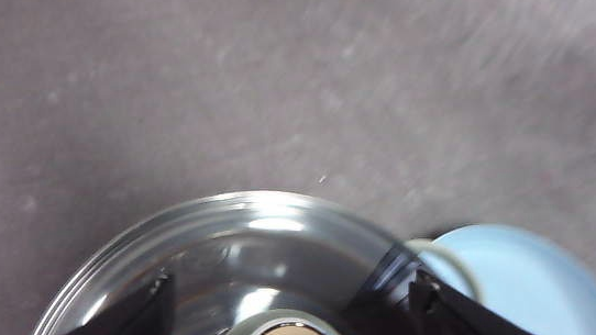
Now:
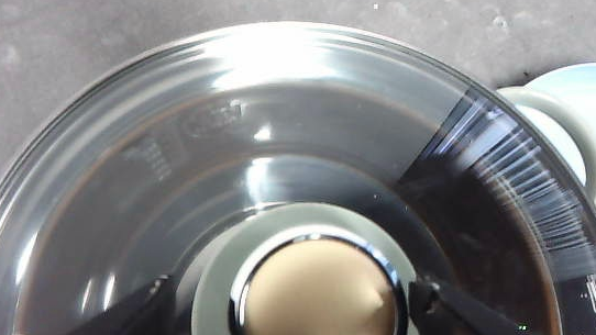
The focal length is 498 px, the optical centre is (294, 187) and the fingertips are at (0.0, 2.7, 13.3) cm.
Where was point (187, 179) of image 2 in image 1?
[187, 300]
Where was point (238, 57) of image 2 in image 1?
[230, 214]
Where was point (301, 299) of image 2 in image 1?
out of view
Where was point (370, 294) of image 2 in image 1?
out of view
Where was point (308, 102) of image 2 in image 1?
[278, 247]
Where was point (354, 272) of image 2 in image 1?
out of view
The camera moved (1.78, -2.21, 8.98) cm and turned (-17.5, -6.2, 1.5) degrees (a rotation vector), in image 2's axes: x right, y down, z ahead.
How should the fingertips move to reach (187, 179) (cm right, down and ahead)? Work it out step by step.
In image 1: (187, 300)
Lens distortion: small
With the camera's turn undone = (187, 300) rotated by (17.5, 6.2, -1.5) degrees = (245, 147)
Disparity in x = 245 - 187 = 58 px
Pixels from centre = 245 - 294 = -49 px
Depth = (focal length * move right - pixels from centre * move ahead) / disparity = (498 * 1.78 - (-49) * 8.98) / 58 = (886.44 - (-440.02)) / 58 = 1326.46 / 58 = 22.9 cm
Right of the camera = (x - centre x) * depth / focal length = (187 - 294) * 22.9 / 498 = -4.9 cm
Down from the camera = (y - centre y) * depth / focal length = (179 - 187) * 22.9 / 498 = -0.4 cm
Offset = (right, down, depth) - fingertips = (-4.9, -0.4, 22.9) - (0.0, 2.7, 13.3) = (-4.9, -3.1, 9.6) cm
Would closing now pinch that exact spot? no
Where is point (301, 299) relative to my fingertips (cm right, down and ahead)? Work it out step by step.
In image 1: out of view, so can't triangulate
Estimated depth ≈ 12.9 cm
Right of the camera = (x - centre x) * depth / focal length = (301 - 294) * 12.9 / 498 = 0.2 cm
Down from the camera = (y - centre y) * depth / focal length = (299 - 187) * 12.9 / 498 = 2.9 cm
Offset = (right, down, depth) - fingertips = (0.2, 2.9, 12.9) - (0.0, 2.7, 13.3) = (0.2, 0.2, -0.4) cm
Would closing now pinch that exact spot? yes
